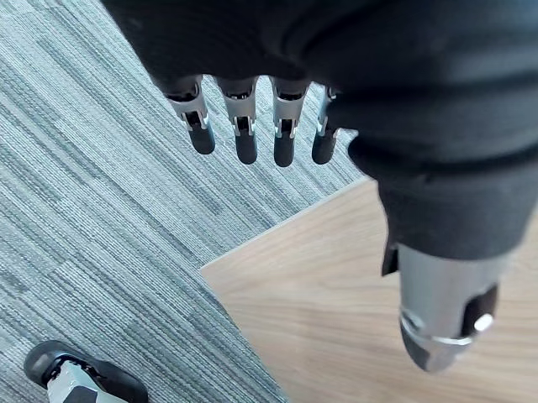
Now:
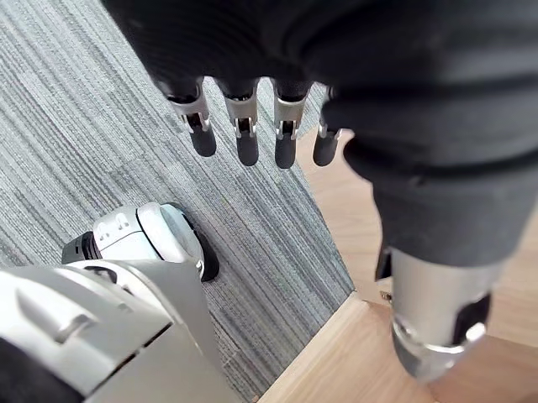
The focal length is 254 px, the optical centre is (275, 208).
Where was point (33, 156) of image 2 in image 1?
out of view
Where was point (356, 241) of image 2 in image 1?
[300, 391]
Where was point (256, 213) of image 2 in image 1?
[162, 375]
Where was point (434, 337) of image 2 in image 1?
on the gripper
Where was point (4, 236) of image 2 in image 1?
out of view
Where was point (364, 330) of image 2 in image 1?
out of view
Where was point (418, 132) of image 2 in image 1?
on the gripper
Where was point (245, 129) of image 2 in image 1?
on the gripper
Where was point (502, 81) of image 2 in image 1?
on the gripper
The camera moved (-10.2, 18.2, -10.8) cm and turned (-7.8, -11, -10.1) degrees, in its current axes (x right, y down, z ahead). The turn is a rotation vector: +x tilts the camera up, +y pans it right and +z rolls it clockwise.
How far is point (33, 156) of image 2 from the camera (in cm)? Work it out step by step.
In image 1: out of view, so can't triangulate
Depth: about 45.3 cm
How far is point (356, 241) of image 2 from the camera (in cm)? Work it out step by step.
In image 1: (300, 391)
Lens distortion: small
Without the rotation = (300, 391) rotated by (7.8, 11, 10.1) degrees = (318, 352)
Parallax in y = 352 - 241 = 111 px
Pixels from centre = 352 - 208 = 144 px
Depth = (focal length * move down - pixels from centre * move ahead) / parallax = (254 * 18.2 - 144 * (-10.8)) / 111 = (4622.8 - (-1555.2)) / 111 = 6178 / 111 = 55.7 cm
